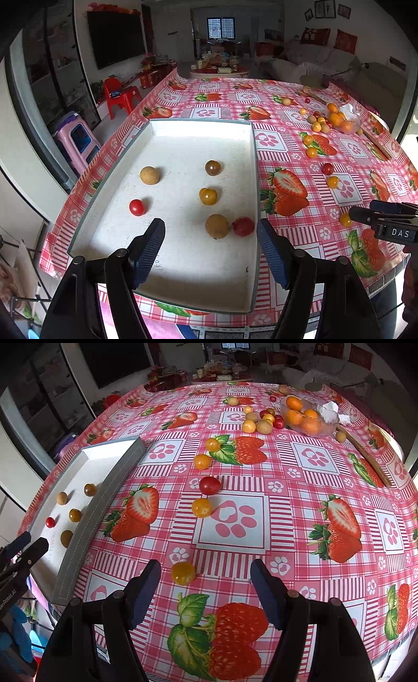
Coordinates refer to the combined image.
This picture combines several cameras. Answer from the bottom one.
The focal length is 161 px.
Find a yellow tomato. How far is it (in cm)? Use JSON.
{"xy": [183, 572], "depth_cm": 12.8}
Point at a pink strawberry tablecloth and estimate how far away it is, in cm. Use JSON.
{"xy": [287, 510], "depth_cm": 15.9}
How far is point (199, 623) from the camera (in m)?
0.12
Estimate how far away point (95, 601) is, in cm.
6.5
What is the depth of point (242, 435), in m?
0.24
